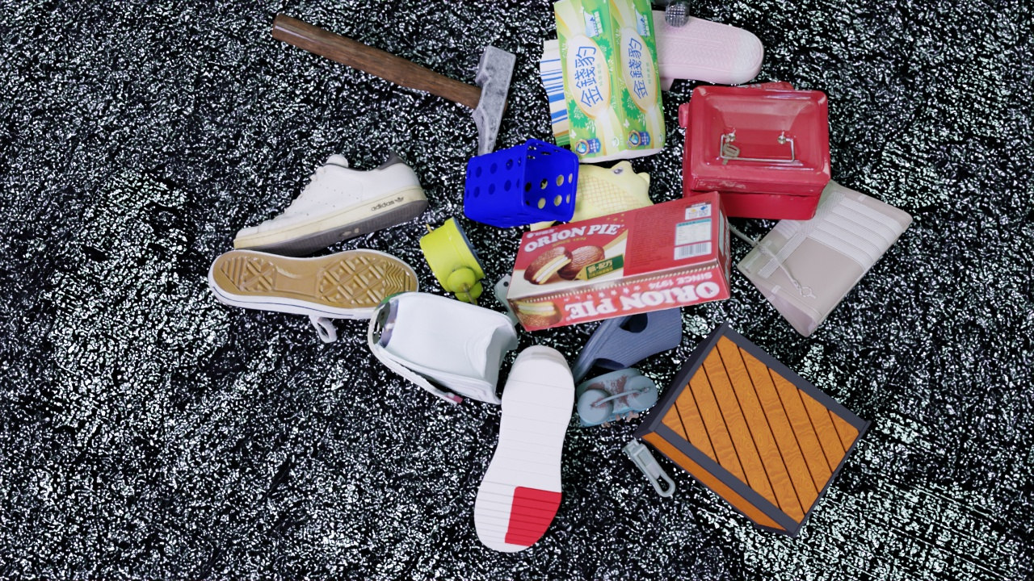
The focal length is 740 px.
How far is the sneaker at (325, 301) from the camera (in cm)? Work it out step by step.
Opposite edges: (209, 289), (418, 289)
Actual span across the view ≈ 25.1 cm
Span in pixels = 418 - 209 = 209 px
Distance = focal length · actual span / span in pixels = 740 · 25.1 / 209 = 88.9 cm
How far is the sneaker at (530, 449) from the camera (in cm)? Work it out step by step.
Opposite edges: (554, 349), (504, 551)
Actual span across the view ≈ 23.8 cm
Span in pixels = √((554 - 504)² + (551 - 349)²) = 208 px
Distance = focal length · actual span / span in pixels = 740 · 23.8 / 208 = 84.7 cm
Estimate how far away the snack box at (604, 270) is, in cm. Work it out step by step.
Opposite edges: (511, 280), (729, 243)
Actual span across the view ≈ 24.5 cm
Span in pixels = √((729 - 511)² + (280 - 243)²) = 221 px
Distance = focal length · actual span / span in pixels = 740 · 24.5 / 221 = 82.0 cm
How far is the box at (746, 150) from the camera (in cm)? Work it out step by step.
Opposite edges: (683, 153), (830, 153)
Actual span across the view ≈ 17.4 cm
Span in pixels = 830 - 683 = 147 px
Distance = focal length · actual span / span in pixels = 740 · 17.4 / 147 = 87.6 cm
